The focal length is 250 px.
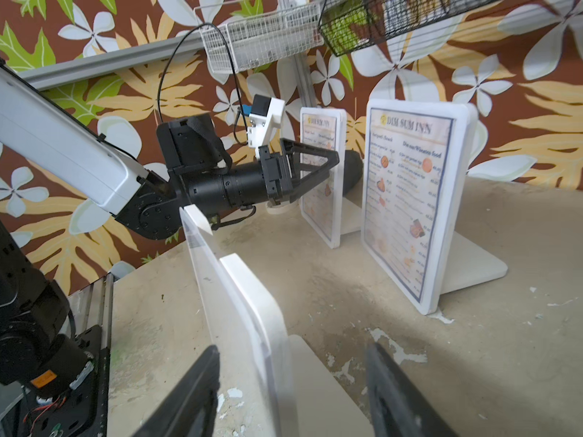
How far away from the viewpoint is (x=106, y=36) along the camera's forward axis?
51.8 cm

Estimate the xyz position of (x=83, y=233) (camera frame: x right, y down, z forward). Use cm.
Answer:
(-49.3, 3.3, 58.2)

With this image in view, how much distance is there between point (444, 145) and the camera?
0.748 feet

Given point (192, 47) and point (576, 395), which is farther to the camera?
point (192, 47)

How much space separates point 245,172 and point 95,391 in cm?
35.8

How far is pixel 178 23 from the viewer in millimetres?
584

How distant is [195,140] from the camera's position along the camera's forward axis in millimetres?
302

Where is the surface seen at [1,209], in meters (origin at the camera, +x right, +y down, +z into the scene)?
(-0.586, -0.016, 0.495)

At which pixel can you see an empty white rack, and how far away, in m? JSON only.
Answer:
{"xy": [246, 303], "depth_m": 0.097}

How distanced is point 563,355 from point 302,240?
1.201ft

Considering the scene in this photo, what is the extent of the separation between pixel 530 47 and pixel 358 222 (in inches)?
14.59

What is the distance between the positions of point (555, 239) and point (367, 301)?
26.5 cm

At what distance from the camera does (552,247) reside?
32.1cm

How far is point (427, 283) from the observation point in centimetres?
28.0

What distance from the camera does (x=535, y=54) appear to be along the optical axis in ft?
1.264

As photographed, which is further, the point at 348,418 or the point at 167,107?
the point at 167,107

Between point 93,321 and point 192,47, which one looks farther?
point 192,47

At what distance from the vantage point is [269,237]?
1.797ft
